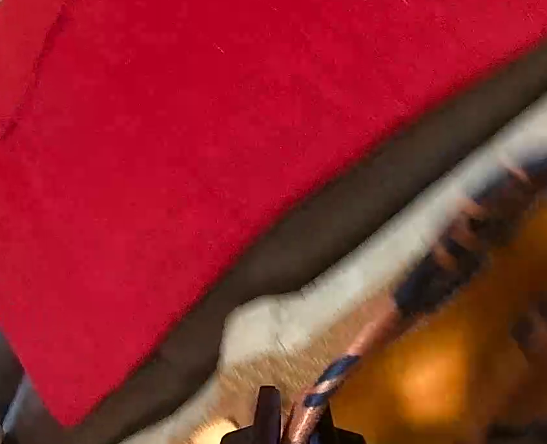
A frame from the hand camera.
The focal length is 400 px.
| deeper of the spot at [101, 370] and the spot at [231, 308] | The spot at [101, 370] |
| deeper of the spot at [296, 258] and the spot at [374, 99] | The spot at [296, 258] |
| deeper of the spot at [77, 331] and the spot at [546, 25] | The spot at [77, 331] |
